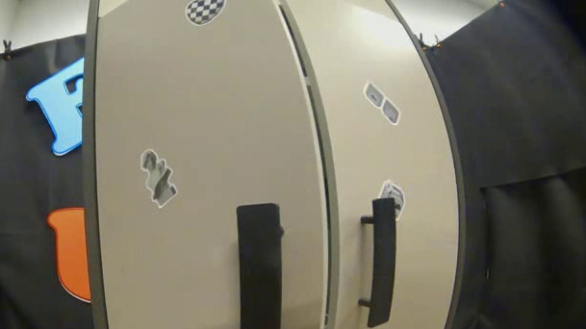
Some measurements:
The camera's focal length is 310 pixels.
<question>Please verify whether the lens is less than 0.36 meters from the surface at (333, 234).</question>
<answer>yes</answer>
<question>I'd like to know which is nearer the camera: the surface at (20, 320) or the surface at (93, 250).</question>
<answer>the surface at (93, 250)</answer>
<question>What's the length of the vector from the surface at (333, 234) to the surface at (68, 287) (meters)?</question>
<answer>around 0.782 meters</answer>
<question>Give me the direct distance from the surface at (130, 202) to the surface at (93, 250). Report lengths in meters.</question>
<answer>around 0.077 meters</answer>
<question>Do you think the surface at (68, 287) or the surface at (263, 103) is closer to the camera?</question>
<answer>the surface at (263, 103)</answer>
